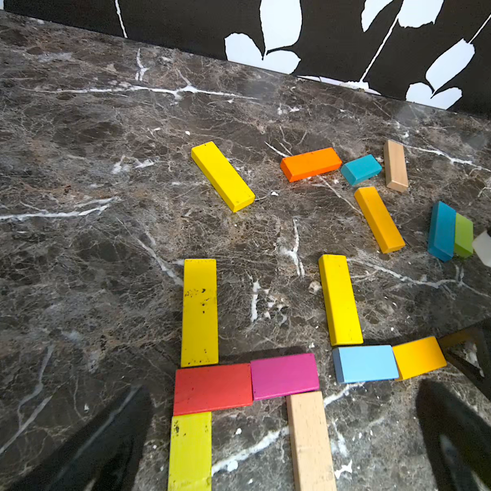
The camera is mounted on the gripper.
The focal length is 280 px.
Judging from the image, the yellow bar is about 89 mm long.
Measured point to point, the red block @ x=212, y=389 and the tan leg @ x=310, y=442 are 88 mm apart.
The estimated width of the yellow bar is 30 mm.
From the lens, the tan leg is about 218 mm away.
